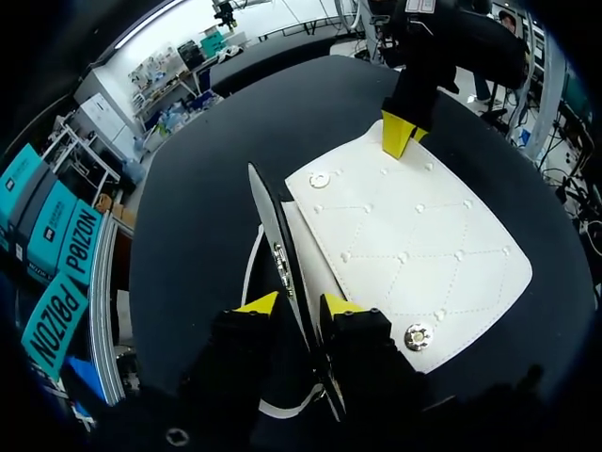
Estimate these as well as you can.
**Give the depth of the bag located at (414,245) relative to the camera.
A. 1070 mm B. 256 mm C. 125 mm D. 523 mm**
C

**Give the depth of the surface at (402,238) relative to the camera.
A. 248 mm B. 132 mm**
B

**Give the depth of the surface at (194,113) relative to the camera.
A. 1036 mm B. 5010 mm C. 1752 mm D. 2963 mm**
D

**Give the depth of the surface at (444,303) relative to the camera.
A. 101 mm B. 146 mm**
A

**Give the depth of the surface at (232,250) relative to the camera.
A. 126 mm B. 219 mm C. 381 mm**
B

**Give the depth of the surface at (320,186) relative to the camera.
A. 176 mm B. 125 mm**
A

